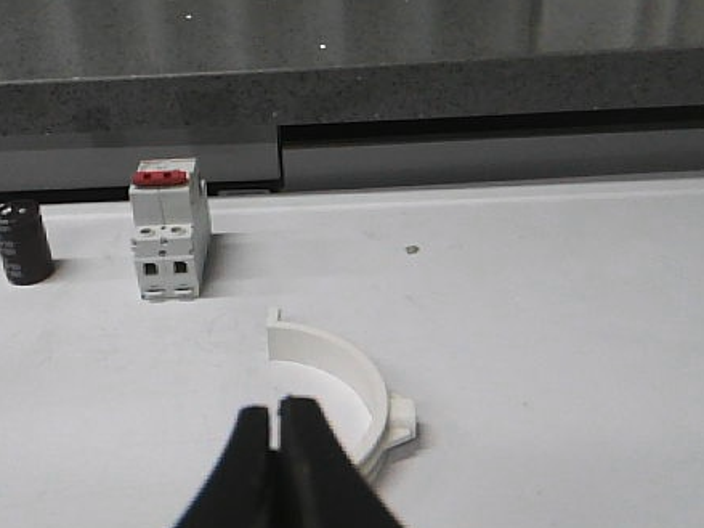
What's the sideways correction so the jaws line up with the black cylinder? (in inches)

6.1 inches left.

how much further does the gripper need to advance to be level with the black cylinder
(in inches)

Approximately 13.6 inches.

